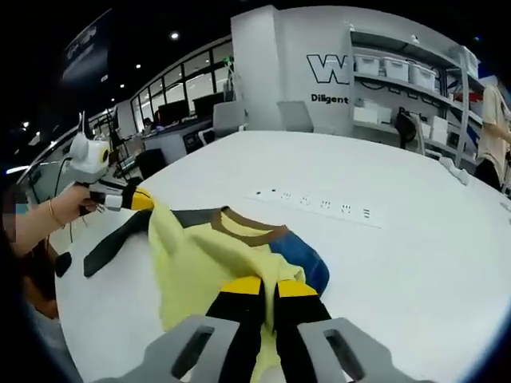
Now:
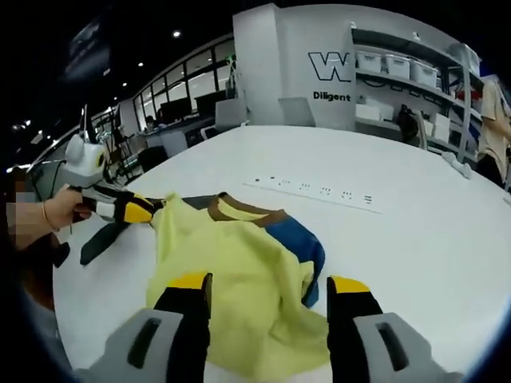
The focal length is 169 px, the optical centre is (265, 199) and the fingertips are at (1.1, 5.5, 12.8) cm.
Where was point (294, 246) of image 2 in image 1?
[298, 264]
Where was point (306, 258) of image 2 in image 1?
[311, 275]
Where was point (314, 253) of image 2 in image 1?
[318, 271]
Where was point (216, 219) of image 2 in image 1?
[220, 235]
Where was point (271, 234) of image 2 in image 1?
[275, 250]
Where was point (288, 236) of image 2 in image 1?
[292, 253]
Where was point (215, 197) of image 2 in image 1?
[218, 211]
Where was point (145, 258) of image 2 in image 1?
[148, 274]
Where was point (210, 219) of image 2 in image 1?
[213, 234]
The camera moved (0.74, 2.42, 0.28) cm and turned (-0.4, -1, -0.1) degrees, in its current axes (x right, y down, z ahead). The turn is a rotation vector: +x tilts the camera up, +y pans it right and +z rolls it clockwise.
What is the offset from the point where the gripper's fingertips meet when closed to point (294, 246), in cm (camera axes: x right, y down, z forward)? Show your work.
Match in image 1: (298, 264)
Lens distortion: too large to triangulate
Depth ~ 20.0 cm
Right of the camera ~ 3.5 cm
Down from the camera ~ 5.8 cm
Offset = (right, down, depth) - fingertips = (3.5, 5.8, 20.0) - (1.1, 5.5, 12.8) = (2.4, 0.3, 7.2) cm
Is that point where the fingertips would close? no
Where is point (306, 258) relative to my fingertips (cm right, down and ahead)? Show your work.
Match in image 1: (311, 275)
Lens distortion: too large to triangulate
Depth ~ 18.1 cm
Right of the camera ~ 4.8 cm
Down from the camera ~ 6.7 cm
Offset = (right, down, depth) - fingertips = (4.8, 6.7, 18.1) - (1.1, 5.5, 12.8) = (3.7, 1.2, 5.3) cm
Is that point where the fingertips would close? no
